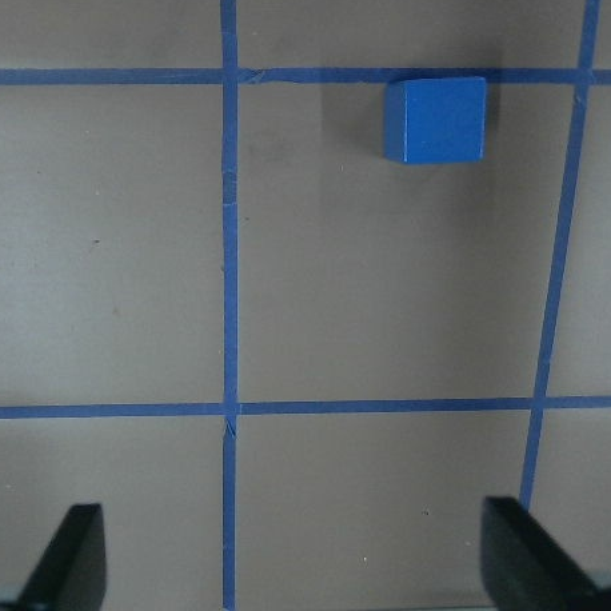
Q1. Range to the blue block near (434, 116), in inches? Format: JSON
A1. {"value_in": 15}

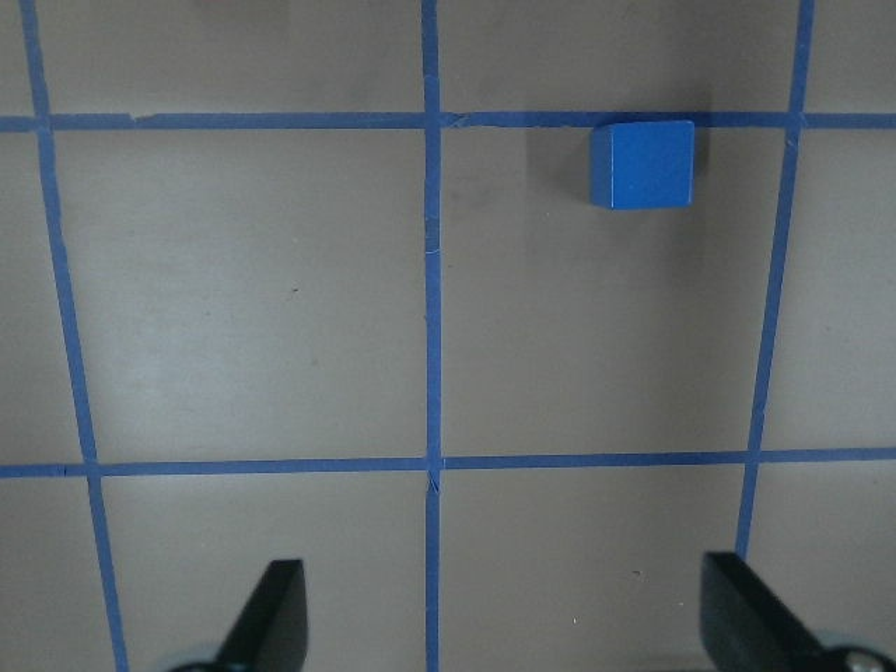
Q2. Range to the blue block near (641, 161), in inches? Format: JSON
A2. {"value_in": 15}

